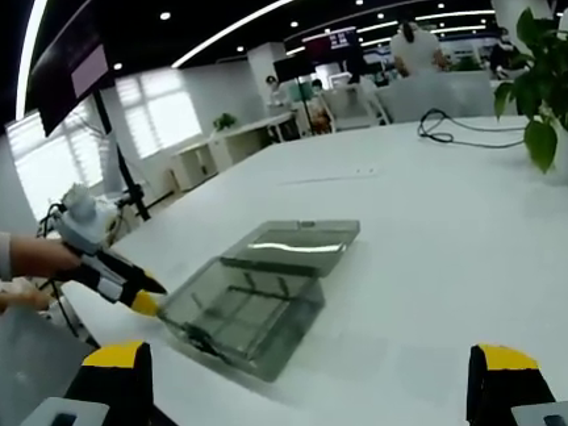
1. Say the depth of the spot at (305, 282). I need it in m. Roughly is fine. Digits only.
0.26
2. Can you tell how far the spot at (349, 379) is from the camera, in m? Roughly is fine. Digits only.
0.19
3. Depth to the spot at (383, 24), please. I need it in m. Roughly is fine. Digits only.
4.85
